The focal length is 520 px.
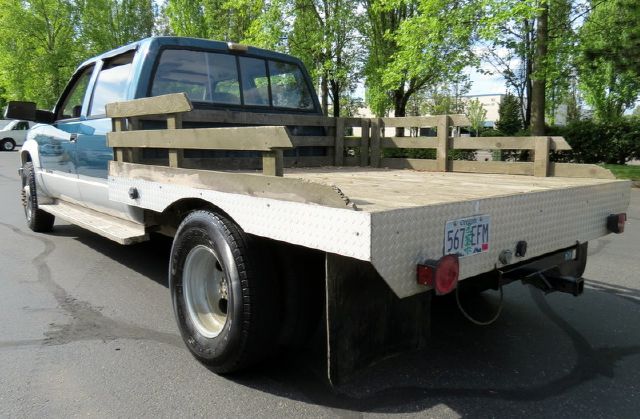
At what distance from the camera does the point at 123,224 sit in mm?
4758

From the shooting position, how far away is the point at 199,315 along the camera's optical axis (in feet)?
11.1

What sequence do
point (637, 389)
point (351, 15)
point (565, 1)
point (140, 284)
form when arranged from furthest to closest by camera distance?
point (351, 15) > point (565, 1) > point (140, 284) > point (637, 389)

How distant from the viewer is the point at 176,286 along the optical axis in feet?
11.3

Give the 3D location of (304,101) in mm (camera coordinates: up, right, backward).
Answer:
(1238, -178, -5992)

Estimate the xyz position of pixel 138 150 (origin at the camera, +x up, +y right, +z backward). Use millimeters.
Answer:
(481, -1480, -4262)

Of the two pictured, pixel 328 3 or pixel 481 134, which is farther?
pixel 481 134

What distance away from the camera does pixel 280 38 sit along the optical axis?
17062mm

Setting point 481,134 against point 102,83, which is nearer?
point 102,83

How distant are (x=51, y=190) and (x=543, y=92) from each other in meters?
14.1

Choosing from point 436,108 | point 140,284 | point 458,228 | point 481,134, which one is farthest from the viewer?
point 436,108

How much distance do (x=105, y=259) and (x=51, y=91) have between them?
1277 inches

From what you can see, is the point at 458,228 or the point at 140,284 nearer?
the point at 458,228

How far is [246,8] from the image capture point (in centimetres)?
1884

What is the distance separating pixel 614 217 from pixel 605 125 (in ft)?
53.0

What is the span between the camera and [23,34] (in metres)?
32.4

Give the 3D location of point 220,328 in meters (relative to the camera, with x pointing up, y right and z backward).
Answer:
(-0.74, -0.62, -3.25)

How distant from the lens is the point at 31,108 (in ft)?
19.4

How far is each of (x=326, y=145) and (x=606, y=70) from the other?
12418 mm

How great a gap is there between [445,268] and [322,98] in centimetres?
1903

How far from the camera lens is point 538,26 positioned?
1463cm

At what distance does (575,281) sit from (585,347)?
644 mm

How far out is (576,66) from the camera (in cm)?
1409
